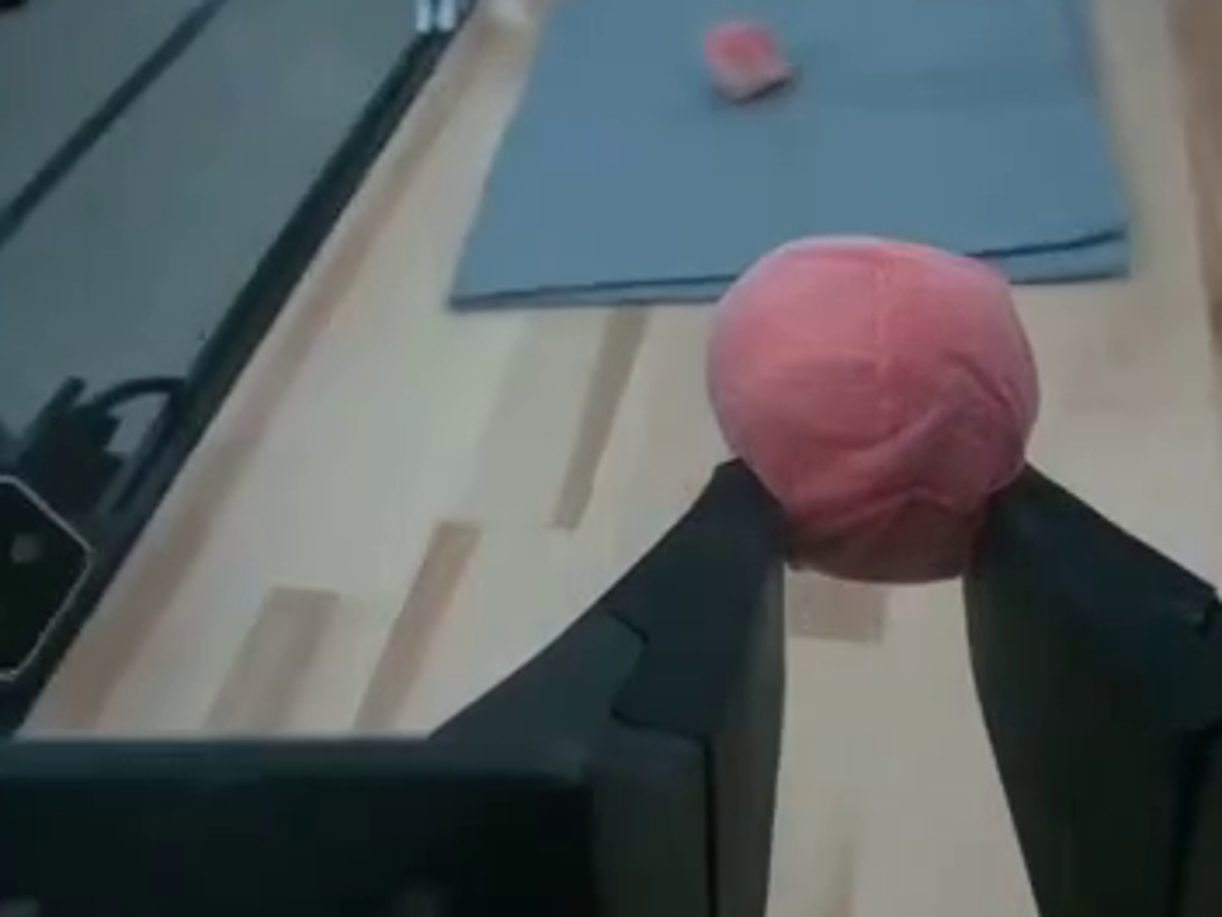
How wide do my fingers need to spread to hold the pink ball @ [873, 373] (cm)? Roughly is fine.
3 cm

